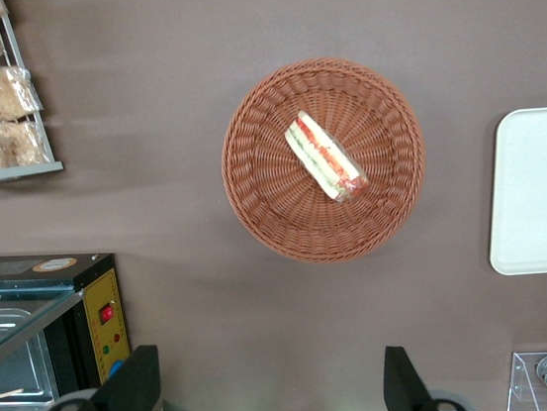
- the basket width: 29.0 centimetres
- the sandwich width: 5.7 centimetres
- distance between the basket at (251, 184) and the sandwich at (325, 156): 14.9 centimetres
- the sandwich camera range: 49.9 centimetres
